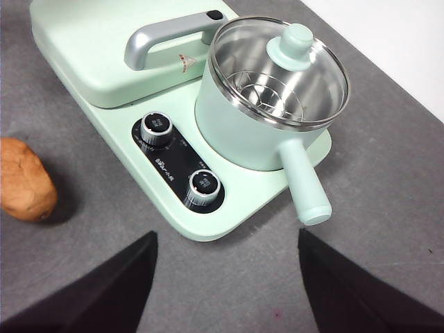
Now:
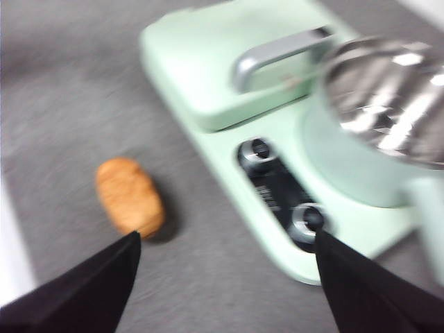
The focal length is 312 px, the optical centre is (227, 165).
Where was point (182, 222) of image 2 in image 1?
[79, 202]
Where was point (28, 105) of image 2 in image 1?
out of view
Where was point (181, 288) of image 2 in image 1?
[81, 265]
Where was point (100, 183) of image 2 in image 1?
out of view
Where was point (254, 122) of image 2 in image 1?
[152, 100]
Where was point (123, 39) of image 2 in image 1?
[8, 17]
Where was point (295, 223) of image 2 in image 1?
[192, 188]
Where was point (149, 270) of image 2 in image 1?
[44, 252]
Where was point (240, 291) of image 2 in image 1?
hidden
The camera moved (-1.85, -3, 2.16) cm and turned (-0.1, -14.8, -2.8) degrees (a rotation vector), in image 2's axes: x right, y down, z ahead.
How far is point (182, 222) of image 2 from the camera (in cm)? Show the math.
In image 1: (79, 202)
Lens distortion: small
With the camera's turn undone = (79, 202) rotated by (0.1, 14.8, 2.8) degrees = (167, 194)
Disparity in y = 194 - 222 = -28 px
Pixels from centre = 194 - 165 = 29 px
Depth = (focal length * move down - pixels from centre * move ahead) / disparity = (312 * (-3) - 29 * 2.16) / (-28) = (-936 - 62.64) / (-28) = -998.64 / (-28) = 35.7 cm
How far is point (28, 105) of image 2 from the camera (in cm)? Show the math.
In image 1: out of view, so can't triangulate
Estimated depth ~ 41.0 cm
